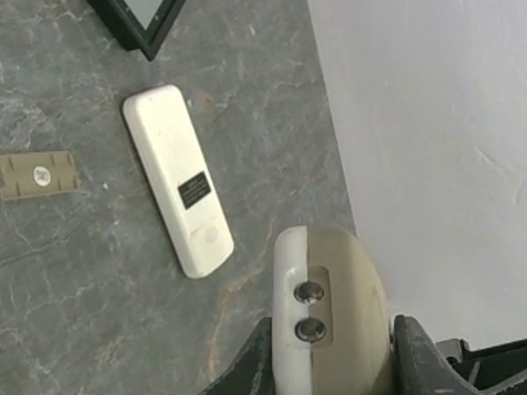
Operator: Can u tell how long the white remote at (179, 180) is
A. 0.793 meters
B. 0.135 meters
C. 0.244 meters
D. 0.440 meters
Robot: B
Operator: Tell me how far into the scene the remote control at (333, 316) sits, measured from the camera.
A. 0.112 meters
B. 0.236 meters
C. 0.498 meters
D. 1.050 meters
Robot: A
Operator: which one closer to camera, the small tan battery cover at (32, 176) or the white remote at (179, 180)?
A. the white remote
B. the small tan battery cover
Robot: B
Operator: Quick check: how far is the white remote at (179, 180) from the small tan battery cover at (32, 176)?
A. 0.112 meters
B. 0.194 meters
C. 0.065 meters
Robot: A
